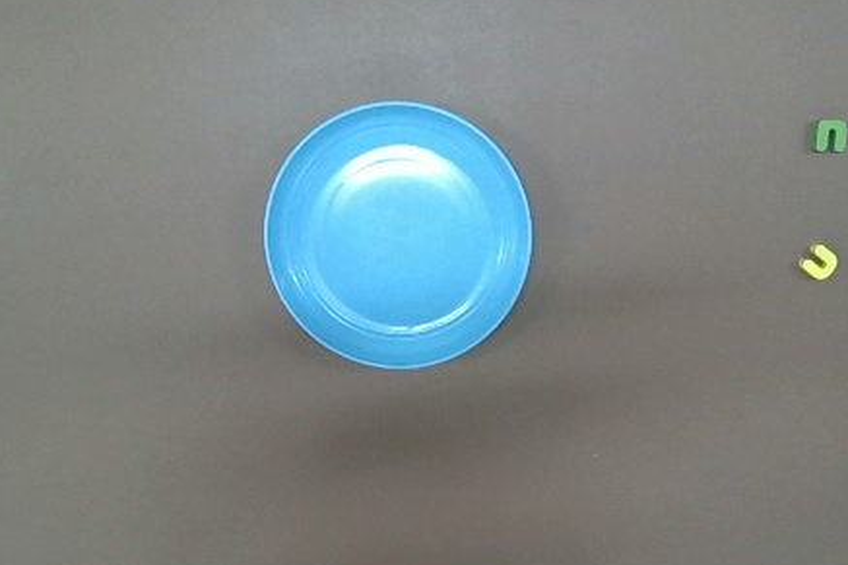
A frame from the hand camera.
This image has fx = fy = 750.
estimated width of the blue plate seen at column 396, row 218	0.197 m
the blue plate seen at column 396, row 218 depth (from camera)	0.571 m
